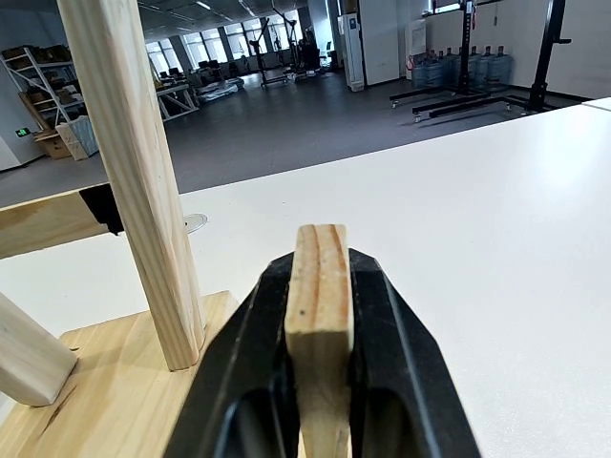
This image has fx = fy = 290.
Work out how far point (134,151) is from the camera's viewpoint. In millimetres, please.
128
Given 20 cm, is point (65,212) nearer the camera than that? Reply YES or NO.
YES.
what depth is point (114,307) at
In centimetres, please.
29.8
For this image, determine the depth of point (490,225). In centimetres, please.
28.7
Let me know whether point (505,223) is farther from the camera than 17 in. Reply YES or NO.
NO.
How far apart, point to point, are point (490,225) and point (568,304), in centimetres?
10.4
